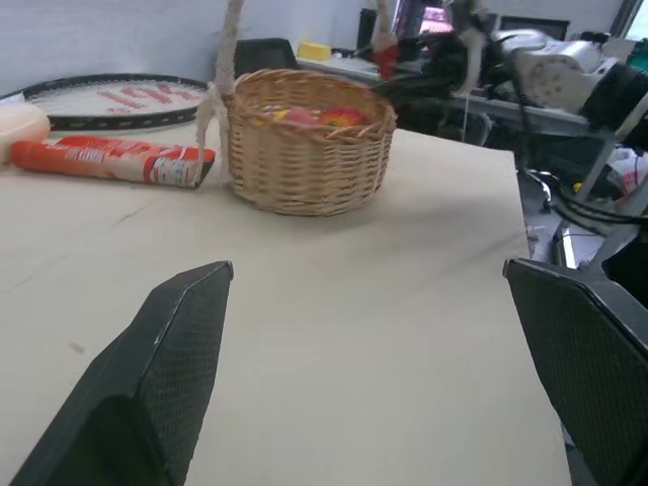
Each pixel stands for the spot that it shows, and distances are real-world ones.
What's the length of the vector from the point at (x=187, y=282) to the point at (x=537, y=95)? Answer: 45.2cm
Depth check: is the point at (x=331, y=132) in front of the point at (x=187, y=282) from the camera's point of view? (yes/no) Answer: no
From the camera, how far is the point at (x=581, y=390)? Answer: 7.1cm
